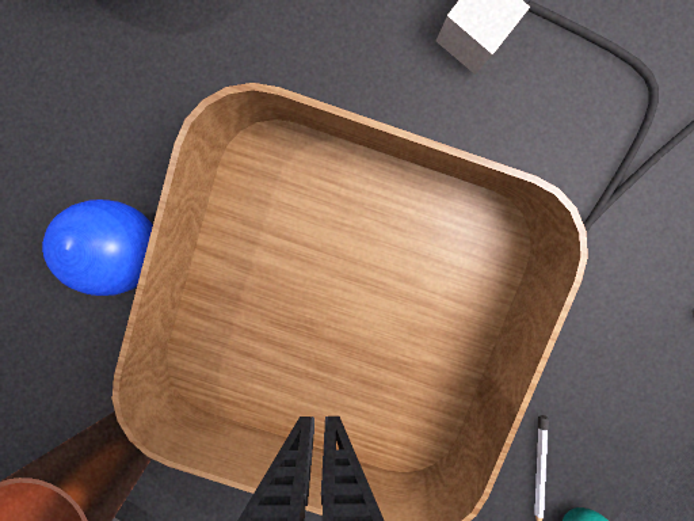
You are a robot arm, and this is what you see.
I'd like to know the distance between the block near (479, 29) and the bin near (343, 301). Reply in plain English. Around 20.8 cm.
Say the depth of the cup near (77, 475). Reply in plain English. I'd say 20.7 cm.
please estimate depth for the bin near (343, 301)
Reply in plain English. The bin near (343, 301) sits about 27.0 cm away.
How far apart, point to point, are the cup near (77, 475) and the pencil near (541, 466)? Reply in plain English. They're about 33.6 cm apart.
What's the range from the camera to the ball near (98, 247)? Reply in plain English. Maybe 20.8 cm.
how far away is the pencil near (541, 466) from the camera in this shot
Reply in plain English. Looks like 27.9 cm.
